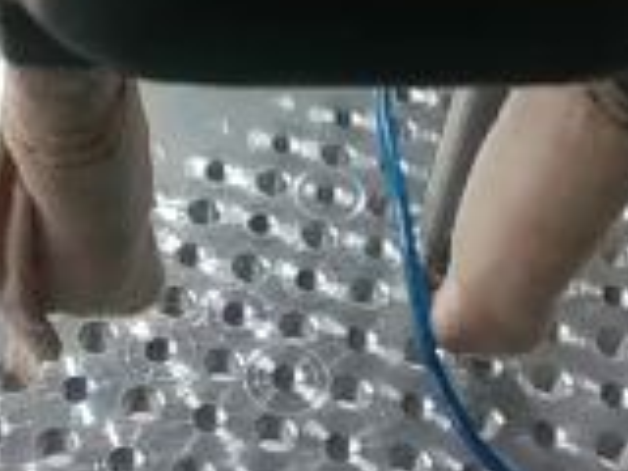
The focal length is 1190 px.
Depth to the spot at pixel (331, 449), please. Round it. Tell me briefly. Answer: Roughly 25 cm.
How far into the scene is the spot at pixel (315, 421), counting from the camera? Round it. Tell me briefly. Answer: Looks like 25 cm.
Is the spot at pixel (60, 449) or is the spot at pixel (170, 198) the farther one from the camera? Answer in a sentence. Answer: The spot at pixel (170, 198), it's more distant.
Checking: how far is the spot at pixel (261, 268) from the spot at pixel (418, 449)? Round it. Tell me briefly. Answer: 6 cm
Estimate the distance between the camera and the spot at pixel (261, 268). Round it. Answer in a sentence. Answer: It's about 28 cm away.
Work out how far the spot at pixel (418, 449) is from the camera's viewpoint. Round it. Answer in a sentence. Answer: The depth is 25 cm.
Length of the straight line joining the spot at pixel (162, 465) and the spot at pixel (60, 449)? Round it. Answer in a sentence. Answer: I get 2 cm.
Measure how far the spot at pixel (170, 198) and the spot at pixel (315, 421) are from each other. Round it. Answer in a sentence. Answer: It's about 7 cm.
